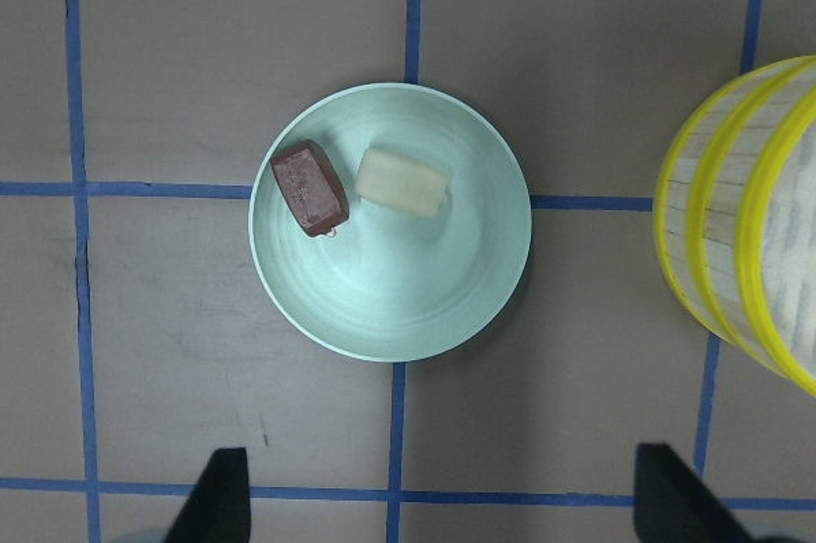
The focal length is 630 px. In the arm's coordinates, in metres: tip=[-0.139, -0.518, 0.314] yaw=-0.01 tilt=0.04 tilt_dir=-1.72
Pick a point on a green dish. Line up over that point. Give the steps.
Green dish: at (401, 287)
Going straight down, the gripper lands at: (407, 250)
Gap right in the picture ≈ -0.004 m
Gap up in the picture ≈ -0.028 m
Picture right, in the arm's axes = (cos(yaw), sin(yaw)) = (cos(-0.01), sin(-0.01)) = (1.000, -0.010)
Picture up, in the arm's axes = (-sin(yaw), cos(yaw)) = (0.010, 1.000)
Move = gap right × picture right + gap up × picture up = -0.004 × (1.000, -0.010) + (-0.028) × (0.010, 1.000) = (-0.004, -0.028) m
Target = tip + move = (-0.139, -0.518) + (-0.004, -0.028) = (-0.143, -0.546) m
Distance to move = √((-0.004)² + (-0.028)²) = 0.028 m
Lined up before moving (within 0.02 m)? 0.028 ≥ 0.02, so no
